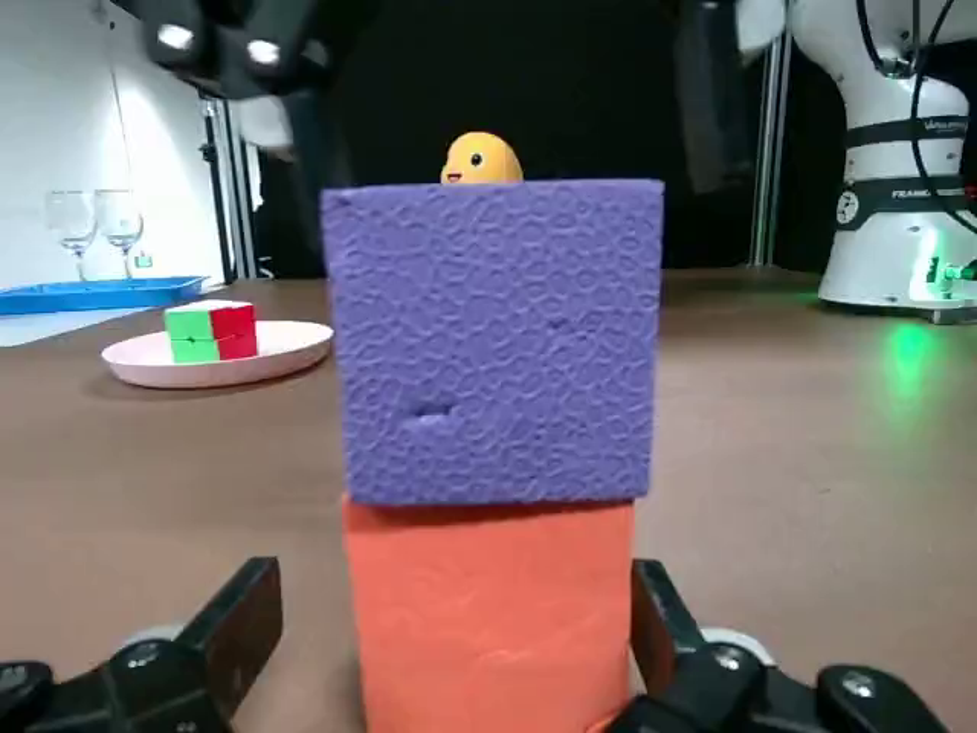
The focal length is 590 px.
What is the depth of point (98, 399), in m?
0.424
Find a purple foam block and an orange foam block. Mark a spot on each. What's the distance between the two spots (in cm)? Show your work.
Purple foam block: pixel (496, 344), depth: about 10.9 cm
Orange foam block: pixel (489, 613), depth: about 12.5 cm
Offset across the image: about 5.6 cm
Depth offset = 12.5 - 10.9 = 1.6 cm
Total distance = sqrt(offset across the image^2 + depth offset^2) = sqrt(5.6^2 + 1.6^2) = 5.8 cm
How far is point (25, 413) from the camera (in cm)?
39.6
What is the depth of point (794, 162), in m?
1.235
